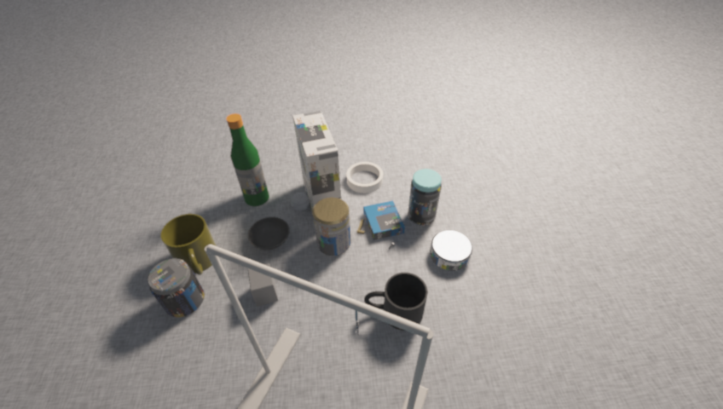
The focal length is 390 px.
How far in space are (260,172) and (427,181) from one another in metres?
0.375

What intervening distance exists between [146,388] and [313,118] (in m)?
0.583

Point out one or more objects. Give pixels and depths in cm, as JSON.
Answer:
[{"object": "can", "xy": [450, 250], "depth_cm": 79.9}, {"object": "jar", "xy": [424, 197], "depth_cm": 82.1}, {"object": "mug", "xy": [184, 234], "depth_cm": 83.4}]

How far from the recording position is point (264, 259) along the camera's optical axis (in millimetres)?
833

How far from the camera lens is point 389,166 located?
103.6cm

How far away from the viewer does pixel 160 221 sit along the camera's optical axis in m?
0.912

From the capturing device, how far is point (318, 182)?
31.72 inches

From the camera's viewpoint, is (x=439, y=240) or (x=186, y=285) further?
(x=439, y=240)

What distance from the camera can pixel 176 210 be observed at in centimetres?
93.4

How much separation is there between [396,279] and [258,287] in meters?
0.254

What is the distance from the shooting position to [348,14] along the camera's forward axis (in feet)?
5.754

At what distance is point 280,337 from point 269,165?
0.496 metres

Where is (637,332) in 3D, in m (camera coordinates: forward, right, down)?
(0.710, 0.500, 0.233)

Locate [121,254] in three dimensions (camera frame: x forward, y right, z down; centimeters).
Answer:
(84.7, -51.9, 10.8)

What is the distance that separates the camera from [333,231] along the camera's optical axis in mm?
774

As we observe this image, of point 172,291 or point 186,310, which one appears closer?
point 172,291

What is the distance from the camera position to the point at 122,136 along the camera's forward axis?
3.746 feet

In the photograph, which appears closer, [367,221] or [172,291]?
[172,291]
